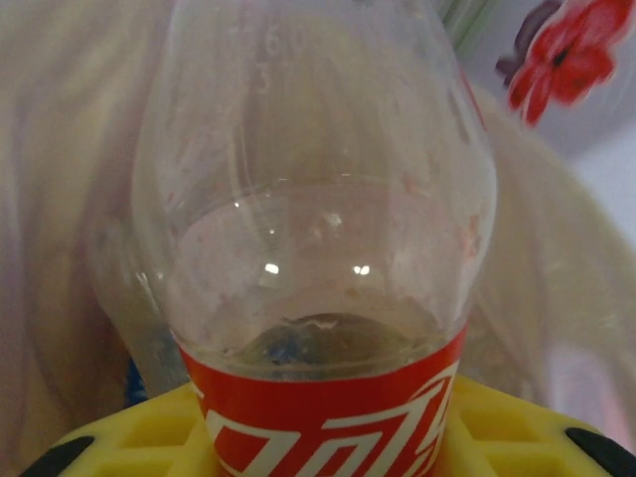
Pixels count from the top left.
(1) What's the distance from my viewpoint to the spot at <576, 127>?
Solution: 291 mm.
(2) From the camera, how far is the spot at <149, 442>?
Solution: 70 mm.
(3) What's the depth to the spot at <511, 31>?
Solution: 327 mm.
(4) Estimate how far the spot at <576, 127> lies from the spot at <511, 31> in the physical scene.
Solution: 104 mm.
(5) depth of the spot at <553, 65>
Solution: 299 mm.
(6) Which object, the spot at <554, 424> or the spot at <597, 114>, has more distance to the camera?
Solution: The spot at <597, 114>.
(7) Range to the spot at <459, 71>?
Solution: 374 mm.
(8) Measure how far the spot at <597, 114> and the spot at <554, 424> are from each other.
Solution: 290 mm.
